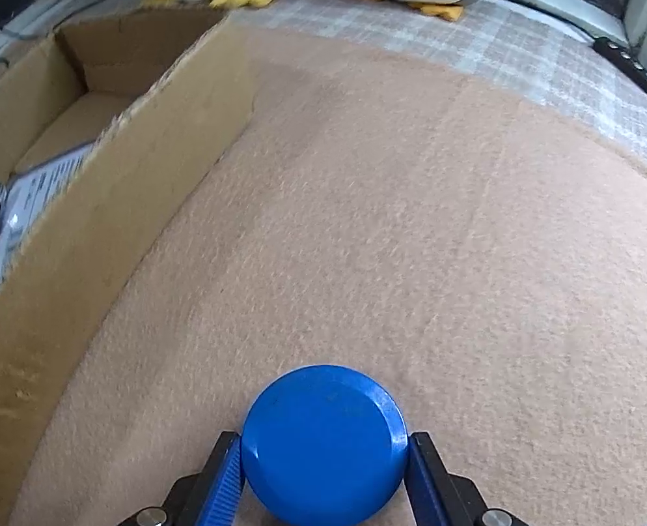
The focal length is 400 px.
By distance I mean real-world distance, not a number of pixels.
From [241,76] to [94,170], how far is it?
8.9 centimetres

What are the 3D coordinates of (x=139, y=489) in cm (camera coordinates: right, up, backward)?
(-6.9, -8.1, -12.0)

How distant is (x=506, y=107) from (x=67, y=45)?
0.284 meters

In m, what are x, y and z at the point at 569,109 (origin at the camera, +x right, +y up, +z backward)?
(0.152, 0.105, -0.207)

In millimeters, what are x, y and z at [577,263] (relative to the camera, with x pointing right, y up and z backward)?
(111, 5, -152)

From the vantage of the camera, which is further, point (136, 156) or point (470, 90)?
point (470, 90)

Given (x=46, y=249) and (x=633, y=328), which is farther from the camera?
(x=633, y=328)

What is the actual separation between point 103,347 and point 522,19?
38.0 centimetres

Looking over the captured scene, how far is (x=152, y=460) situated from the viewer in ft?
0.411

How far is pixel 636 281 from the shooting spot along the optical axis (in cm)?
14.6

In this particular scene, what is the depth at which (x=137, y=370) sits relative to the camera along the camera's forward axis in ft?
0.468

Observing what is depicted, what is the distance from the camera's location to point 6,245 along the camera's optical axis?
145 millimetres

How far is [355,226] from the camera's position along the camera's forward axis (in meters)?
0.166

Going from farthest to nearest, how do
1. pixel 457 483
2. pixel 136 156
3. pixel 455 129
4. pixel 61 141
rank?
pixel 61 141 → pixel 455 129 → pixel 136 156 → pixel 457 483

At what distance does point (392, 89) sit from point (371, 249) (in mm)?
109

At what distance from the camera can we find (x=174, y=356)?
0.144 m

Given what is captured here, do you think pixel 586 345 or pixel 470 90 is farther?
pixel 470 90

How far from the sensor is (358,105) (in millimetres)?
205

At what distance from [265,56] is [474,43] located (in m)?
0.144

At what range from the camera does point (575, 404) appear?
0.123m

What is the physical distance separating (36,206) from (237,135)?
0.342ft

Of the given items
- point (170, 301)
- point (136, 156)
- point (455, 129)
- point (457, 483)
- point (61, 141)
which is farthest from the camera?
point (61, 141)

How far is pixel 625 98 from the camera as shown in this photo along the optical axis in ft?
0.714
